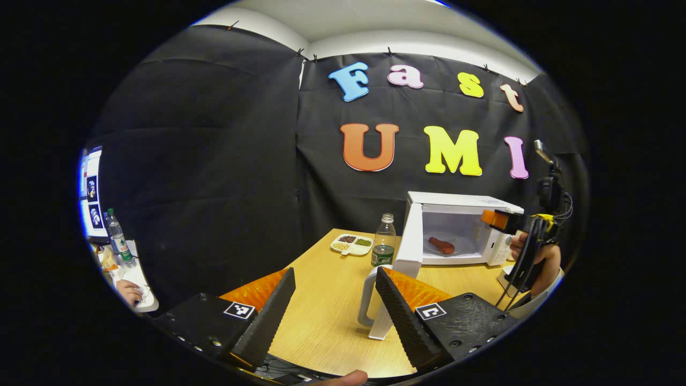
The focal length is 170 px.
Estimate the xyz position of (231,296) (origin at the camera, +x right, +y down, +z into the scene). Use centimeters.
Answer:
(-7.1, 7.4, 7.4)

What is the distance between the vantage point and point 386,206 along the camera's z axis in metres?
0.857

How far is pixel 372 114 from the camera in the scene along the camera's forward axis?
2.752 feet

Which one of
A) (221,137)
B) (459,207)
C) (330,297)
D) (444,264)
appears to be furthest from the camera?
(221,137)

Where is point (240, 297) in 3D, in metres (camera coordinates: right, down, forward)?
(-0.065, 0.074, 0.076)

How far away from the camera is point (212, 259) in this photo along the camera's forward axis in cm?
56.7

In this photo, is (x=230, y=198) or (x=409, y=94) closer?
(x=230, y=198)

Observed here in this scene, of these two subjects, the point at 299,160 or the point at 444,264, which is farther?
the point at 299,160

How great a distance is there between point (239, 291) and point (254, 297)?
0.014 metres

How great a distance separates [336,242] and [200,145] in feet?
2.381

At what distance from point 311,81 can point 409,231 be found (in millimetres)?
1131

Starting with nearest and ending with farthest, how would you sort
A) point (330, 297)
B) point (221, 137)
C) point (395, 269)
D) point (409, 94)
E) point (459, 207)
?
1. point (395, 269)
2. point (330, 297)
3. point (459, 207)
4. point (221, 137)
5. point (409, 94)

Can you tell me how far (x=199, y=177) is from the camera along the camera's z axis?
0.518 m

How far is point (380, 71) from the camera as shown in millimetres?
780

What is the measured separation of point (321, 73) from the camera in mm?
851

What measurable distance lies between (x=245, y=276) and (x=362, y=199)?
0.776 metres

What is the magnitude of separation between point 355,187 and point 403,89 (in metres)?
0.721

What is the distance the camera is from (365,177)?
34.22 inches

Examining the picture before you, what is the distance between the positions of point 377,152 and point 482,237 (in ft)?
2.188

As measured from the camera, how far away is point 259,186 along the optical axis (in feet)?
2.416

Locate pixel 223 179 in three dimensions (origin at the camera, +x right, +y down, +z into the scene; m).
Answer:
(-0.504, -0.075, 0.606)

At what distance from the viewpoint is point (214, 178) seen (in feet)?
1.875

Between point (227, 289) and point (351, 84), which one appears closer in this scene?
point (227, 289)
